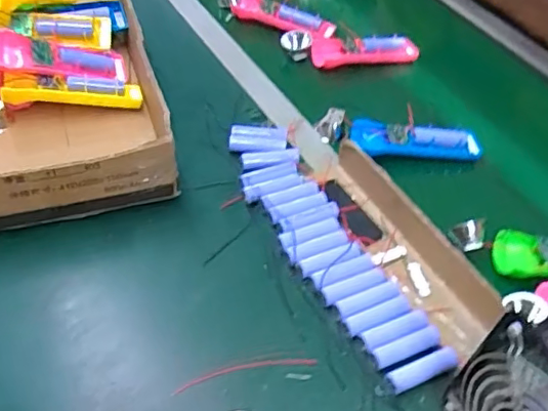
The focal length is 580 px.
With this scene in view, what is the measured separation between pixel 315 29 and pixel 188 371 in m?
0.58

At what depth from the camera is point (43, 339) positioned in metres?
0.50

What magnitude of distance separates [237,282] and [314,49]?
0.42 m

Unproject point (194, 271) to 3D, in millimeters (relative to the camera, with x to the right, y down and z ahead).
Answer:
(-78, 64, 563)

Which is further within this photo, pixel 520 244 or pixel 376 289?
pixel 520 244

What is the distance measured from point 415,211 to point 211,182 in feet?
0.73

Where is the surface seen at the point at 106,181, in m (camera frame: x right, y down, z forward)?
(-0.165, -0.023, 0.566)

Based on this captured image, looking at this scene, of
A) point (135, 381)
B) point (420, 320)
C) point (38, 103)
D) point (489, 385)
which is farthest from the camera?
point (38, 103)

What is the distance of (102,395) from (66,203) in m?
0.20

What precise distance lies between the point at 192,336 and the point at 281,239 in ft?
0.45

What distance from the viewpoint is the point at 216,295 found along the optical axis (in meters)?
0.55

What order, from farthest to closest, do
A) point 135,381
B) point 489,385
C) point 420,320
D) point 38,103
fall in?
1. point 38,103
2. point 420,320
3. point 135,381
4. point 489,385

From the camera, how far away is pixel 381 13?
4.350ft

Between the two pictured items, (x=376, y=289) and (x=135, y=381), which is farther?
(x=376, y=289)

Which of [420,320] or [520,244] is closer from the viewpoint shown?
[420,320]

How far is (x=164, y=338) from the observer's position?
51.0 centimetres

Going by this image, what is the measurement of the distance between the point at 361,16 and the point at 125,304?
1.02m

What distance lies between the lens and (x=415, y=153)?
2.353 feet

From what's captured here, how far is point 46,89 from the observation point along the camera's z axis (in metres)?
0.67

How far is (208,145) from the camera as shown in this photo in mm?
682

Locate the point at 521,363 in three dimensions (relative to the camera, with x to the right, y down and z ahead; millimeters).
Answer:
(162, 104, 387)

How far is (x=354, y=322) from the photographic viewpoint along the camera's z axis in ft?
1.75

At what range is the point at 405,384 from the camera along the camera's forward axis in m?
0.49
